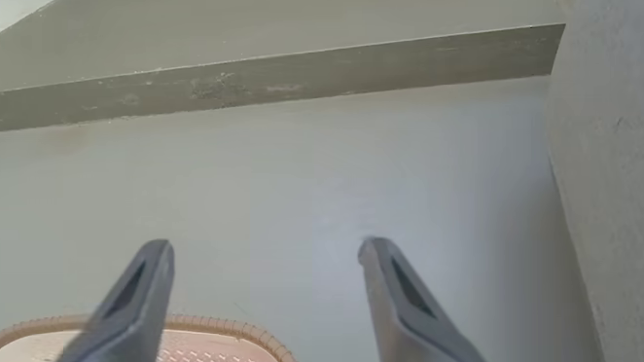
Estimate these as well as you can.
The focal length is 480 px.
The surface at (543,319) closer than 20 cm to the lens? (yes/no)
No.

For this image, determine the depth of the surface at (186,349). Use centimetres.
About 36.3 cm.

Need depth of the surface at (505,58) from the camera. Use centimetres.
About 60.2 cm.

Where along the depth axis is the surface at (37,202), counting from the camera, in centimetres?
About 59.6 cm.

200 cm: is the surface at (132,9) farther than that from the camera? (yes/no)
No.

